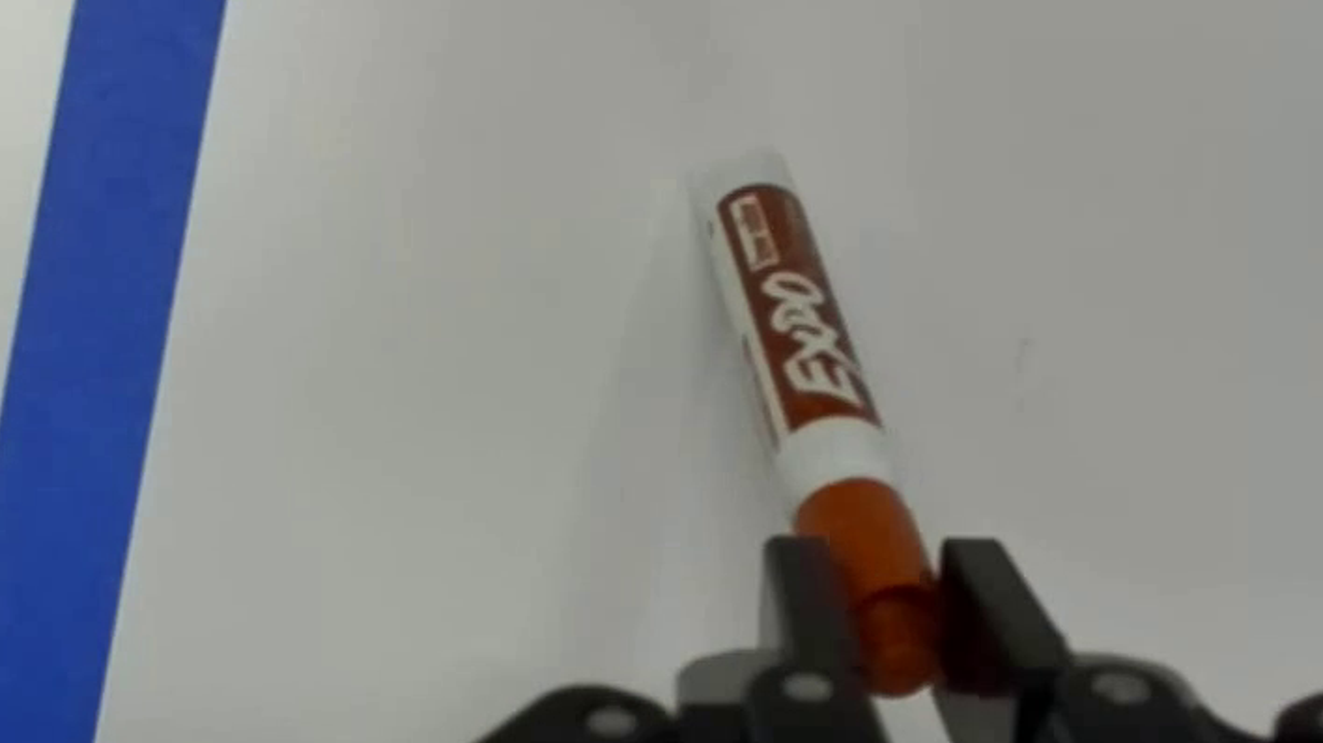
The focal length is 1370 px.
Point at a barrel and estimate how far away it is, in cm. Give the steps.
Pixel: (804, 305)
Edges: (776, 456), (881, 421)
Apparent size = √((881 − 776)² + (456 − 421)²) = 111 px
Real size ≈ 1.6 cm
Distance = focal length × real size / apparent size = 1370 × 1.6 / 111 = 19.7 cm
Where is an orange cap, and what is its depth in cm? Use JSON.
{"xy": [862, 529], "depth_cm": 17.5}
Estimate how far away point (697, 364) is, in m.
0.256
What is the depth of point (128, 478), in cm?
23.0
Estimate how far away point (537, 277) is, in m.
0.248
